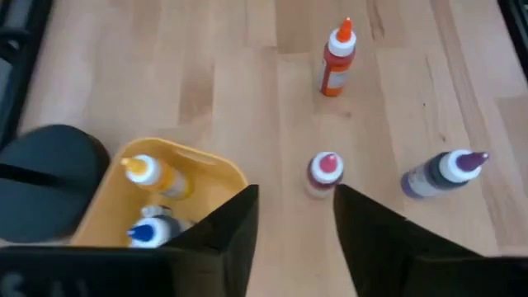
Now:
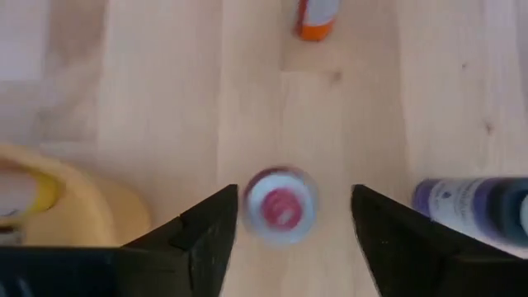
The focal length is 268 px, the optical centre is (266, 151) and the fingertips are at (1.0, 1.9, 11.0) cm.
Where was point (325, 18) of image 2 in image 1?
[340, 83]
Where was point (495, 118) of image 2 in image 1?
[446, 133]
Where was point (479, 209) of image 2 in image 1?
[428, 176]
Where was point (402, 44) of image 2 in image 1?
[385, 95]
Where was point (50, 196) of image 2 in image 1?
[189, 186]
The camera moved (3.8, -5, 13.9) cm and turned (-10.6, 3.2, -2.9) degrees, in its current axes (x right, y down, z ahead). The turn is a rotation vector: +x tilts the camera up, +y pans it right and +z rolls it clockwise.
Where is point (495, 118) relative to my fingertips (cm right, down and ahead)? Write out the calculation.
Same point in image 1: (446, 133)
Lens distortion: small
With the camera's turn undone = (446, 133) rotated by (10.6, -3.2, 2.9) degrees = (431, 92)
Disparity in x = 431 - 495 = -64 px
Pixels from centre = 431 - 266 = 165 px
Depth = (focal length × move right - pixels from centre × move ahead) / disparity = (268 × 3.8 - 165 × 13.9) / (-64) = (1018.4 - 2293.5) / (-64) = -1275.1 / (-64) = 19.9 cm
Right of the camera ≈ 17.2 cm
Down from the camera ≈ -2.5 cm
From the fingertips = (right, down, depth) - fingertips = (17.2, -2.5, 19.9) - (1.0, 1.9, 11.0) = (16.2, -4.4, 8.9) cm
Would the fingertips close on that exact spot? no
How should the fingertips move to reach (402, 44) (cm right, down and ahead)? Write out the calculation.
Same point in image 1: (385, 95)
Lens distortion: small
With the camera's turn undone = (385, 95) rotated by (10.6, -3.2, 2.9) degrees = (377, 49)
Disparity in x = 377 - 402 = -25 px
Pixels from centre = 377 - 266 = 111 px
Depth = (focal length × move right - pixels from centre × move ahead) / disparity = (268 × 3.8 - 111 × 13.9) / (-25) = (1018.4 - 1542.9) / (-25) = -524.5 / (-25) = 21.0 cm
Right of the camera = (x - centre x) × depth / focal length = (402 - 266) × 21.0 / 268 = 10.7 cm
Down from the camera = (y - centre y) × depth / focal length = (44 - 151) × 21.0 / 268 = -8.4 cm
From the fingertips = (right, down, depth) - fingertips = (10.7, -8.4, 21.0) - (1.0, 1.9, 11.0) = (9.7, -10.3, 10.0) cm
Would the fingertips close on that exact spot? no
